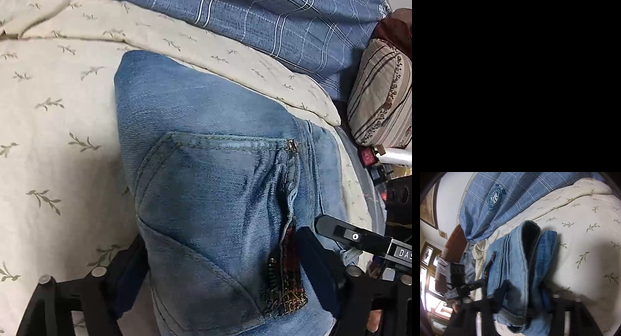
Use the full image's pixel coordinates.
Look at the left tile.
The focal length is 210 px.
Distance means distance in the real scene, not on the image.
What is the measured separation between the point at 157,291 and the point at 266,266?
56mm

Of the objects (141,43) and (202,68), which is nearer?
(141,43)

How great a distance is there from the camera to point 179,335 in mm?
75

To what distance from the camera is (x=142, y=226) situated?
0.310 ft

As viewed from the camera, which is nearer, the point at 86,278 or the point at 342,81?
the point at 86,278

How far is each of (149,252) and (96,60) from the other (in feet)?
0.574

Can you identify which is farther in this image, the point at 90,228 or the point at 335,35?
the point at 335,35

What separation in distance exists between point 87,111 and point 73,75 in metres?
0.046

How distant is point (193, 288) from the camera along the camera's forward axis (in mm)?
81

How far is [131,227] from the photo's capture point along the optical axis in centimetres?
12.1

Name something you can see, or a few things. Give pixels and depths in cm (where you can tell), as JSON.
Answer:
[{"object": "folded jeans", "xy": [218, 185], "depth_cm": 9.7}, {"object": "bed", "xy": [23, 117]}]

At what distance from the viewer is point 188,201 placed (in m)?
0.092

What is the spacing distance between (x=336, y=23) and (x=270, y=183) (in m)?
0.490

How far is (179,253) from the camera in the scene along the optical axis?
0.282 feet

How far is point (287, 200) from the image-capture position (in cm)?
10.9

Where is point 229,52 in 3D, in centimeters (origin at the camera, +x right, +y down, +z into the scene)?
(3.2, -17.1, 27.1)

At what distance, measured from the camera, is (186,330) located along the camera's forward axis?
7.5cm

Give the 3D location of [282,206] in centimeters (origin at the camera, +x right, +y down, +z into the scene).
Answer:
(4.2, 2.1, 10.8)
